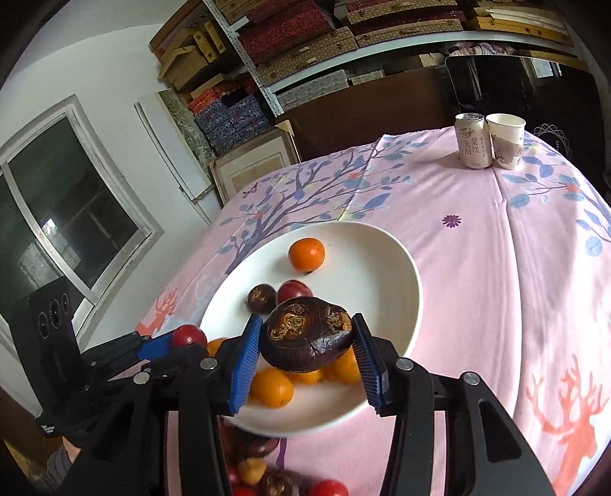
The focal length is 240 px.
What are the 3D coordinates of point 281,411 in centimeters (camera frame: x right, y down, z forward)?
(-2.3, 13.3, 17.5)

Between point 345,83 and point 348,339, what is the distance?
1.259m

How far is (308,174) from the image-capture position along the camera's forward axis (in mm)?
570

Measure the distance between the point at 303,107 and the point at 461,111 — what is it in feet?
2.600

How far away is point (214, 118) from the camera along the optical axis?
1.303m

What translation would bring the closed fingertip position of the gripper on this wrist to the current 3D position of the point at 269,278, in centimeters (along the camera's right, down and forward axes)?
(-5.4, -1.1, 19.4)

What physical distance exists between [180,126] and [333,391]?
173.5cm

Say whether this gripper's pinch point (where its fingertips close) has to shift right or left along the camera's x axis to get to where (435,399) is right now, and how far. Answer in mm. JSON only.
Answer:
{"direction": "right", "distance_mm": 44}

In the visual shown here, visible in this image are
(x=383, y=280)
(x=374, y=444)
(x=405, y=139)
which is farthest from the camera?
(x=405, y=139)

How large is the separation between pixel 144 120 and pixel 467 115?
5.380 feet

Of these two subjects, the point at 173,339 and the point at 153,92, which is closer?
the point at 173,339

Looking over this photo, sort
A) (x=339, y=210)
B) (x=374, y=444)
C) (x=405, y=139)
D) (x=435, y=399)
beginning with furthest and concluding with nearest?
(x=405, y=139), (x=339, y=210), (x=374, y=444), (x=435, y=399)

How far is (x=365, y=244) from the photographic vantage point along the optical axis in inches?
10.54

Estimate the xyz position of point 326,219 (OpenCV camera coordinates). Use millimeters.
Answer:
(33, -68, 392)

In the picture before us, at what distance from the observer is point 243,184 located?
4.603 ft

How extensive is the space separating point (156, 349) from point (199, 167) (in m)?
1.582

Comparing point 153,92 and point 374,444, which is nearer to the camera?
point 374,444

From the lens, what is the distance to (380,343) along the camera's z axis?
91mm

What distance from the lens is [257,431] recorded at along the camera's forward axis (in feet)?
0.479

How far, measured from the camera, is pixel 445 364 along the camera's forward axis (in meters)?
0.155

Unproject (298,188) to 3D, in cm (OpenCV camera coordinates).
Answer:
(-2.2, -17.0, 54.1)

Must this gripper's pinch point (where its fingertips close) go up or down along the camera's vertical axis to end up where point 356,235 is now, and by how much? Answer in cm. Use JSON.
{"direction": "up", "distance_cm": 6.6}

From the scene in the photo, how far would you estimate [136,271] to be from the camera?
1.053 metres

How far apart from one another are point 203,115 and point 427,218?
5.393ft

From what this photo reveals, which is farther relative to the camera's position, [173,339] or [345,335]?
[173,339]

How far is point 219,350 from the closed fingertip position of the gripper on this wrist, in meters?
0.055

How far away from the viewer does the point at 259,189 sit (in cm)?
66.2
